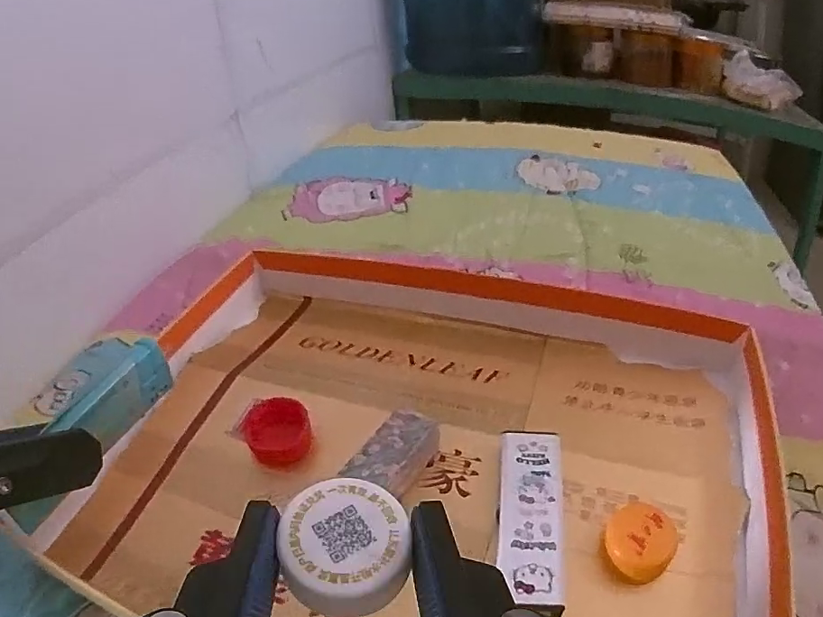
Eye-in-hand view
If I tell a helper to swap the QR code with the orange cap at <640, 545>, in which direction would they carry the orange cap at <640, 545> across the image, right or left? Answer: Left
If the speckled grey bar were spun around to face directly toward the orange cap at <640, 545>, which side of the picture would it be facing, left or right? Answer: Right
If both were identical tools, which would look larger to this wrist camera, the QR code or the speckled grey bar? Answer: The QR code
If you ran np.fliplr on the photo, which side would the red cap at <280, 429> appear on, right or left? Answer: Right
